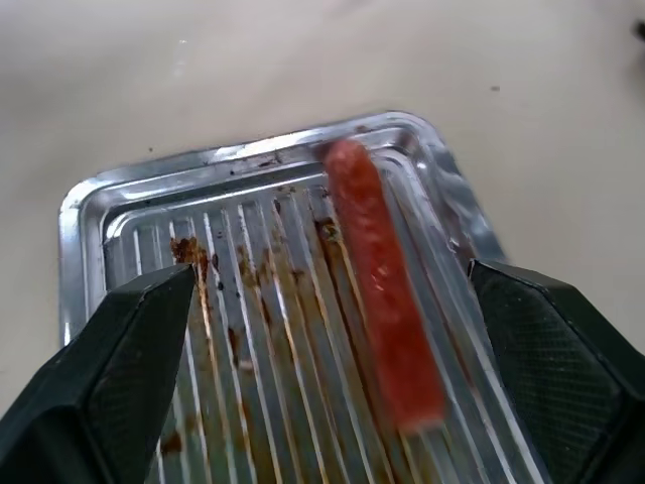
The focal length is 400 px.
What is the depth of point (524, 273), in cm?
8.1
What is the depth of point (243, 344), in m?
0.140
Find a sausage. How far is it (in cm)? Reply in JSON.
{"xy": [408, 378], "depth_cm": 12.7}
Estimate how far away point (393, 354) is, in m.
0.130
